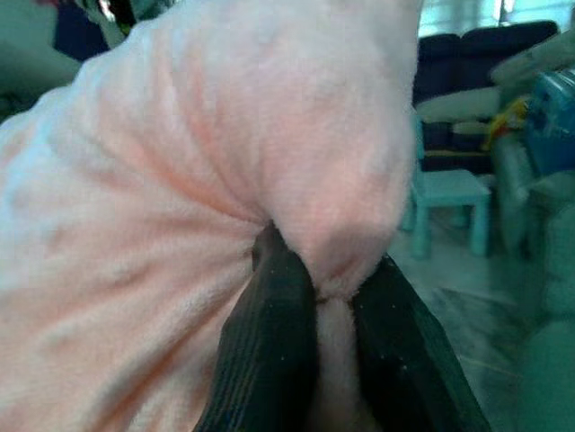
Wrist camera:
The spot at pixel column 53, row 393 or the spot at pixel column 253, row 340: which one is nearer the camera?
The spot at pixel column 253, row 340 is the nearer one.

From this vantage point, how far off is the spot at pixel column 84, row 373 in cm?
Somewhere near 8.5 cm.

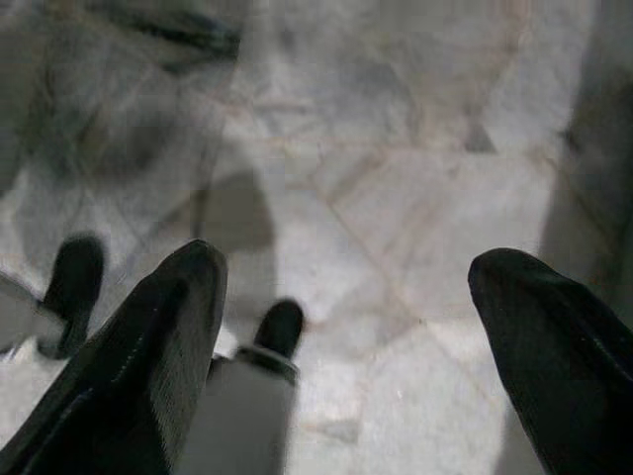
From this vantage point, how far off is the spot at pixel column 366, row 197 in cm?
Somewhere near 66.6 cm.

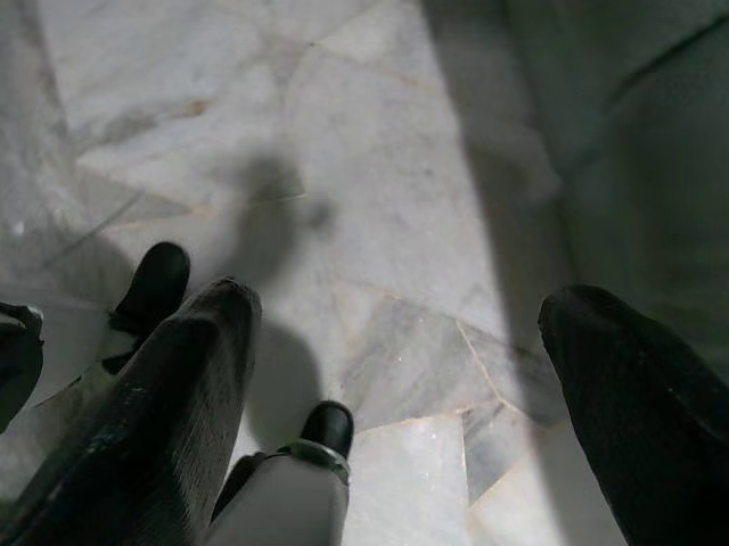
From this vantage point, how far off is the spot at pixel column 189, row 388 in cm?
Somewhere near 6.5 cm.

